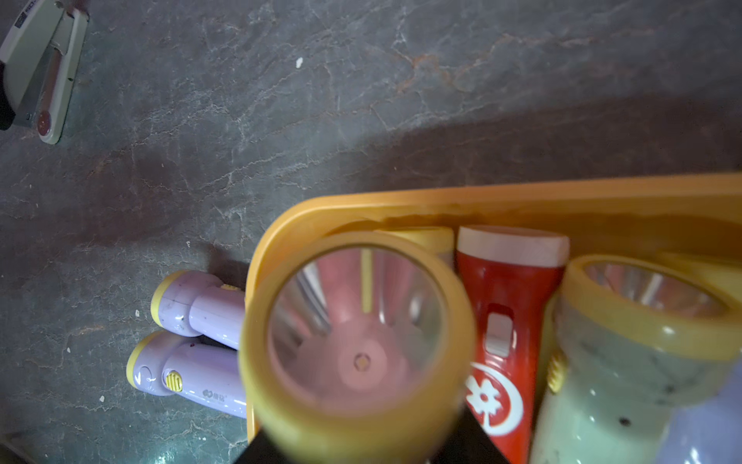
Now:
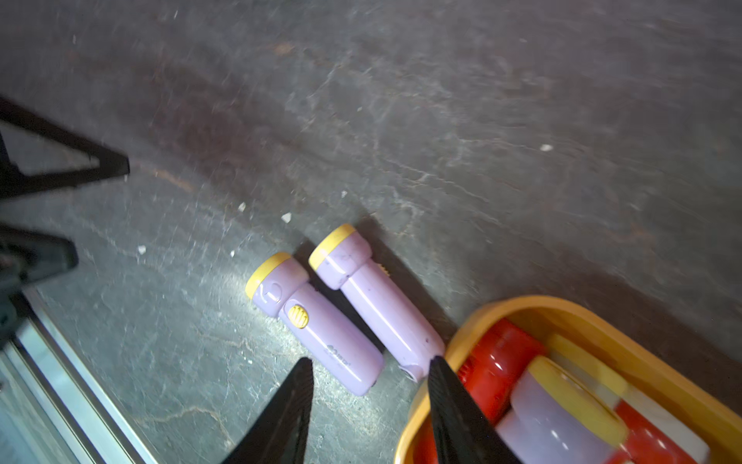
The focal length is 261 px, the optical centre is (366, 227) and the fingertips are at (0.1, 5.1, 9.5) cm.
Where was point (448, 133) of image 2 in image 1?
[226, 125]
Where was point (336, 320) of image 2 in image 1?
[208, 363]
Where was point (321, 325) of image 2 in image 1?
[194, 377]
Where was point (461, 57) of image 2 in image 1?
[200, 53]
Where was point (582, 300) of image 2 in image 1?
[409, 171]
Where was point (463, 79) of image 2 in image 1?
[211, 70]
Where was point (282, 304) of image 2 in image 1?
[160, 379]
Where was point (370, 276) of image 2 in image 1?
[204, 304]
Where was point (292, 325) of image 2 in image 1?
[177, 392]
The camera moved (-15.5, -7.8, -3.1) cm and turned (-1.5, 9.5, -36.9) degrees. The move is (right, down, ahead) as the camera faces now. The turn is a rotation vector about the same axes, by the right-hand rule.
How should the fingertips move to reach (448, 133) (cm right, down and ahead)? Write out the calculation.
Match in image 1: (226, 125)
Lens distortion: small
Corrected for the turn = (226, 125) rotated by (1.5, -9.5, 36.9) degrees = (270, 24)
Parallax in x = 270 - 448 = -178 px
Pixels from centre = 270 - 366 = -96 px
Depth = (focal length * move right - pixels from centre * move ahead) / parallax = (261 * (-15.5) - (-96) * (-3.1)) / (-178) = (-4045.5 - 297.6) / (-178) = -4343.1 / (-178) = 24.4 cm
Right of the camera: about 7.6 cm
Down from the camera: about -8.2 cm
From the fingertips = (right, down, depth) - fingertips = (7.6, -8.2, 24.4) - (0.1, 5.1, 9.5) = (7.5, -13.3, 14.9) cm
Is that point where the fingertips would close? no
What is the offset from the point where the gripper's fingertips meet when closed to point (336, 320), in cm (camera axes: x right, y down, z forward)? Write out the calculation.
Match in image 1: (208, 363)
Lens distortion: small
Corrected for the turn = (208, 363) rotated by (1.5, -9.5, 36.9) degrees = (87, 221)
Parallax in x = 87 - 336 = -249 px
Pixels from centre = 87 - 366 = -279 px
Depth = (focal length * move right - pixels from centre * move ahead) / parallax = (261 * (-15.5) - (-279) * (-3.1)) / (-249) = (-4045.5 - 864.9) / (-249) = -4910.4 / (-249) = 19.7 cm
Right of the camera: about -2.3 cm
Down from the camera: about 6.6 cm
From the fingertips = (right, down, depth) - fingertips = (-2.3, 6.6, 19.7) - (0.1, 5.1, 9.5) = (-2.4, 1.5, 10.2) cm
Is that point where the fingertips would close? no
